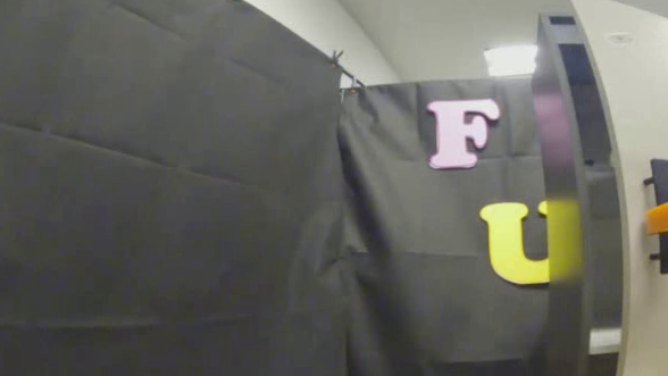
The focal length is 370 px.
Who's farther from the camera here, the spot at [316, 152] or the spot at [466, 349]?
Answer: the spot at [316, 152]
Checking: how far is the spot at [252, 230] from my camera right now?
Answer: approx. 0.970 metres
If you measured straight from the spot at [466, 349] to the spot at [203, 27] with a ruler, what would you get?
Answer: approx. 1.336 metres
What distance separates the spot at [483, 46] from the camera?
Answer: approx. 2.808 metres
